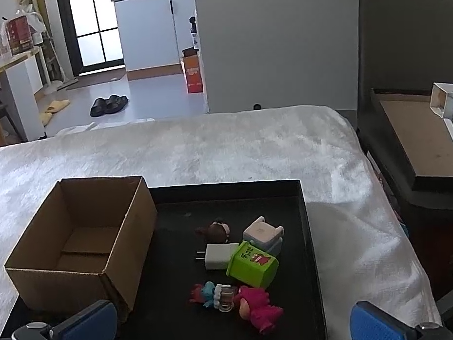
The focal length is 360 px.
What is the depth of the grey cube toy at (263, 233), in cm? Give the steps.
True span ≈ 5.0 cm
Edge pixels: (248, 226), (282, 243)
Span in pixels = sqrt((282 - 248)^2 + (243 - 226)^2) = 38 px
Distance = focal length * true span / span in pixels = 360 * 5.0 / 38 = 47.4 cm
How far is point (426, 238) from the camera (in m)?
0.638
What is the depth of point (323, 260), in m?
0.462
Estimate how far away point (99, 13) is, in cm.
278.6
